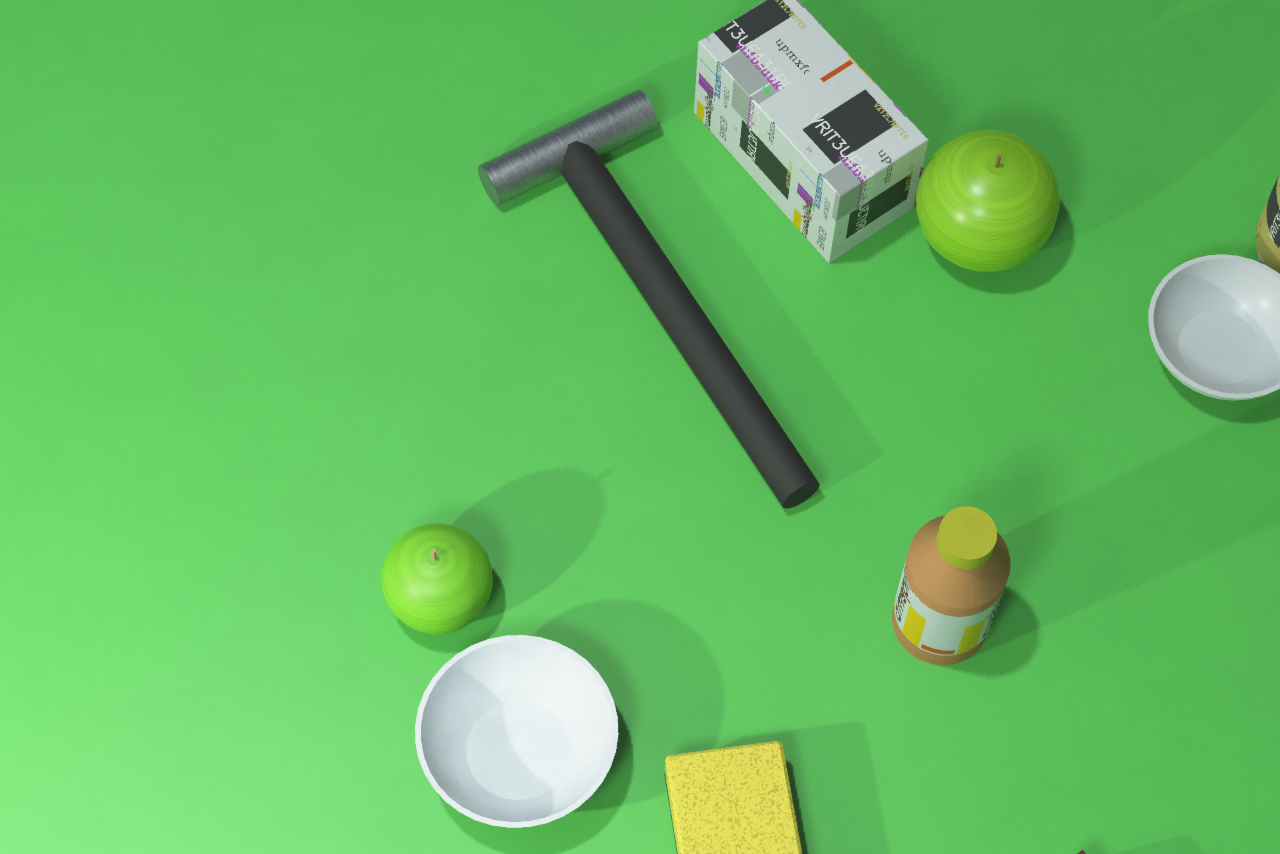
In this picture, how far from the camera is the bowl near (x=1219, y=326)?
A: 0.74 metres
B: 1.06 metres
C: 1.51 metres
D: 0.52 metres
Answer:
C
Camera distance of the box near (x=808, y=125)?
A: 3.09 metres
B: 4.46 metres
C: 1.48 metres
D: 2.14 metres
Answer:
C
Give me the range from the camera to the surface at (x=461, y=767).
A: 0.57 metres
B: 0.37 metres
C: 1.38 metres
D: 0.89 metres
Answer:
C
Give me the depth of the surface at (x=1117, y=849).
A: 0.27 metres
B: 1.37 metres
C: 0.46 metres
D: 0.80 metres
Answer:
B
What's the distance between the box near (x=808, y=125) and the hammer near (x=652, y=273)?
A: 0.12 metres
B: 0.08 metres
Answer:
A
